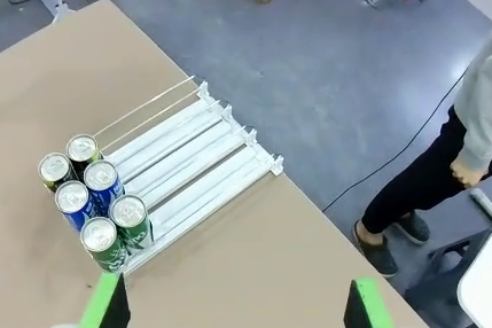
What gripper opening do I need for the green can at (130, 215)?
4.7 cm

